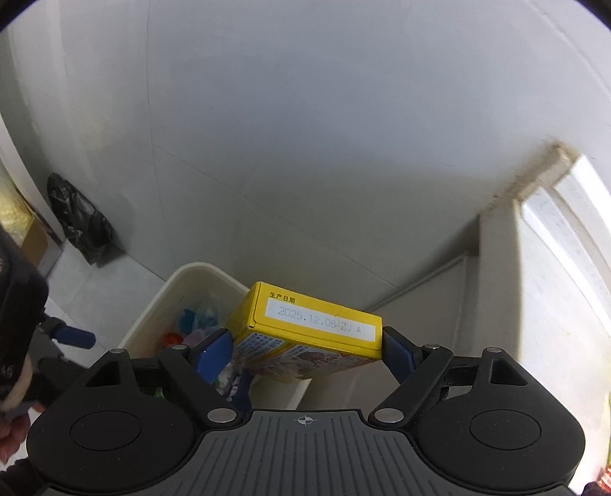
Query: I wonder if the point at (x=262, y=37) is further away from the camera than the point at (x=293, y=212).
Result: No.
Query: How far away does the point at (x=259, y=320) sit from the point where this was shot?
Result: 102 millimeters.
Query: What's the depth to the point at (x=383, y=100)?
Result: 154 millimeters.
